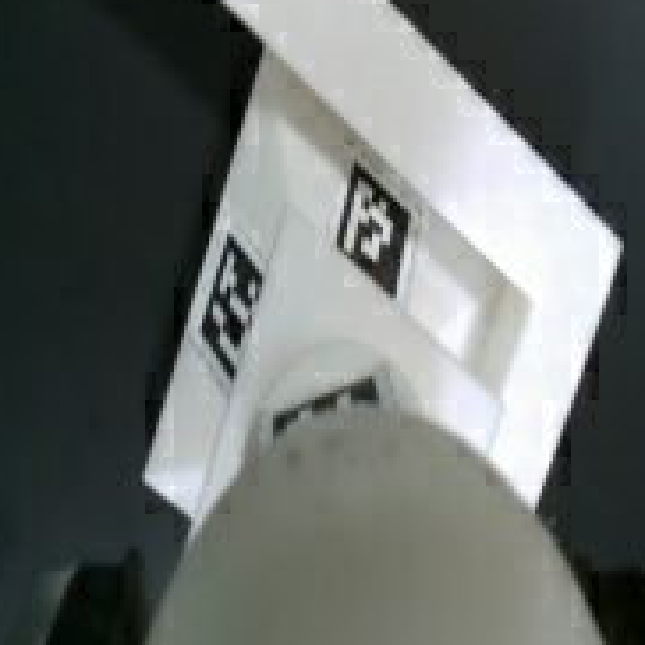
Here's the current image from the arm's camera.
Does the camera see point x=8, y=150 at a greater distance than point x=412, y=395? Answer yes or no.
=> yes
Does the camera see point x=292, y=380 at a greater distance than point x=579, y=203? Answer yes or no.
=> no
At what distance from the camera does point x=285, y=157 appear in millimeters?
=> 166 millimeters
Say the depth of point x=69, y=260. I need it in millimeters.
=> 182 millimeters
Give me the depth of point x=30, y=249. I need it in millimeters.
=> 180 millimeters
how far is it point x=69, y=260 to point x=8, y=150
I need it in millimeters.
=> 26 millimeters
